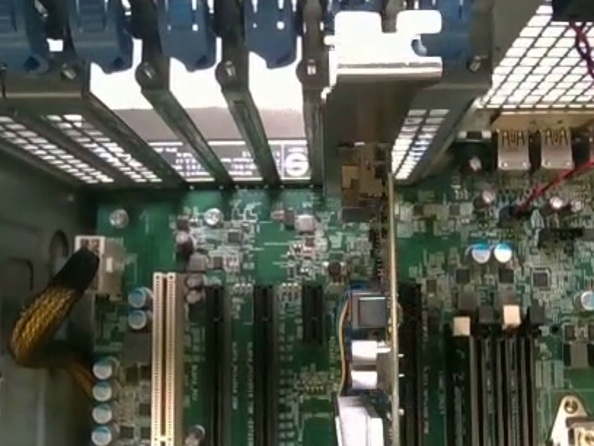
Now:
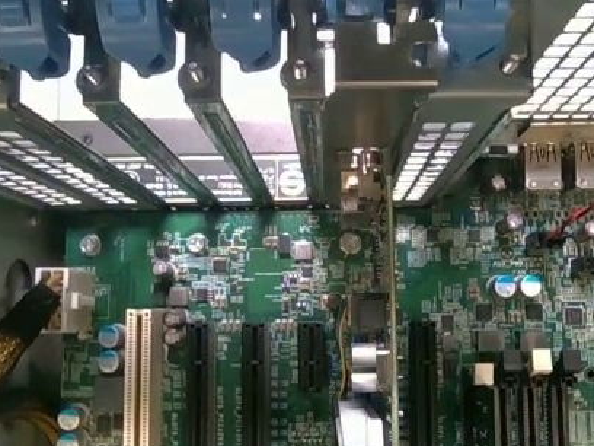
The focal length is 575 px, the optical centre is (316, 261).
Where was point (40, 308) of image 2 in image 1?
[88, 266]
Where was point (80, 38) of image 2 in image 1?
[139, 41]
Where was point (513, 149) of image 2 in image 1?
[487, 134]
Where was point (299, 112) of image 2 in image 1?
[309, 102]
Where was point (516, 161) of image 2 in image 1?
[490, 145]
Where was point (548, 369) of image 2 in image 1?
[516, 322]
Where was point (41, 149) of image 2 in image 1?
[95, 131]
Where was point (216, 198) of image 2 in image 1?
[231, 178]
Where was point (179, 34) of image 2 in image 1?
[218, 39]
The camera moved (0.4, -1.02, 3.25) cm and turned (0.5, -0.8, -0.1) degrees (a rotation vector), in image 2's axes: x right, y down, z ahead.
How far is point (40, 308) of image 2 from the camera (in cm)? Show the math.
Same point in image 1: (88, 266)
Lens distortion: small
Without the rotation = (88, 266) rotated by (-0.5, 0.8, 0.1) degrees = (97, 271)
Disparity in x = 97 - 40 = 57 px
Pixels from centre = 97 - 316 = -219 px
Depth = (focal length × move right - pixels from centre × move ahead) / disparity = (575 × 0.4 - (-219) × 3.25) / 57 = (230 - (-711.75)) / 57 = 941.75 / 57 = 16.5 cm
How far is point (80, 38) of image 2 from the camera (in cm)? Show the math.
Same point in image 1: (139, 41)
Lens distortion: small
Without the rotation = (139, 41) rotated by (-0.5, 0.8, 0.1) degrees = (149, 47)
Disparity in x = 149 - 80 = 69 px
Pixels from centre = 149 - 316 = -167 px
Depth = (focal length × move right - pixels from centre × move ahead) / disparity = (575 × 0.4 - (-167) × 3.25) / 69 = (230 - (-542.75)) / 69 = 772.75 / 69 = 11.2 cm
